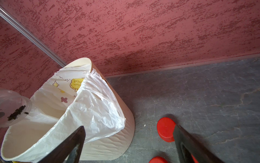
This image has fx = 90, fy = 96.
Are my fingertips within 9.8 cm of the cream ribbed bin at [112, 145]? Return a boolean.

False

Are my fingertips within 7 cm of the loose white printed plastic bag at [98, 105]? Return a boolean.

False

